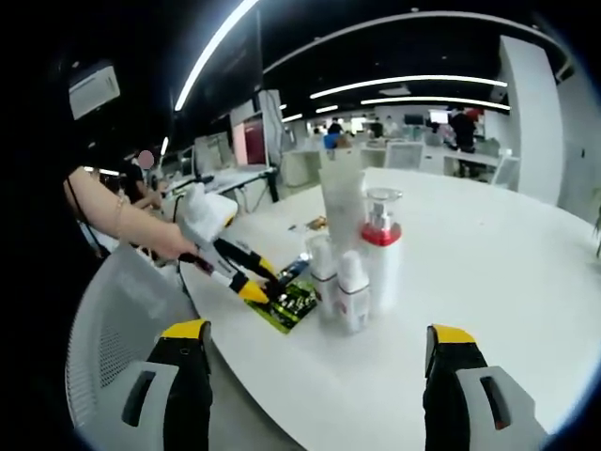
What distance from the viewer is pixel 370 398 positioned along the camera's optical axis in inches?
5.72

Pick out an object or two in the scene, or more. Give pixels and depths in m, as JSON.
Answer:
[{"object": "red-collared pump bottle", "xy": [380, 249], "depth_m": 0.191}]

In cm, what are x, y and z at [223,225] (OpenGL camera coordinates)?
(-12.5, 1.1, -25.9)

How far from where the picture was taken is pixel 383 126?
11.792 feet

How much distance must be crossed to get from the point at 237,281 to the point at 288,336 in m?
0.113

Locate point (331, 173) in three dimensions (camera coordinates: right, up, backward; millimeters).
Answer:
(22, 68, -217)

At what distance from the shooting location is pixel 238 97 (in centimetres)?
57.3

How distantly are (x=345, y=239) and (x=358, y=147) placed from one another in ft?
9.049

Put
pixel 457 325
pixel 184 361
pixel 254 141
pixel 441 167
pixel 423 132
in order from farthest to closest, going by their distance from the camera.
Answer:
pixel 423 132
pixel 441 167
pixel 254 141
pixel 457 325
pixel 184 361

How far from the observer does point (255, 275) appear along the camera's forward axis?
0.372 meters

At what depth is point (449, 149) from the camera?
2.279 metres

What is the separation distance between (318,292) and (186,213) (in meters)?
0.209

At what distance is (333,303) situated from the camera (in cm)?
22.9

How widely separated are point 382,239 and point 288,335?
0.174 meters

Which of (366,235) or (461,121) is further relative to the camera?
(461,121)

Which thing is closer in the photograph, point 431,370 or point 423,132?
point 431,370

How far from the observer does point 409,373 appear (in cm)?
16.0

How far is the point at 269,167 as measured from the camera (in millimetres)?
738
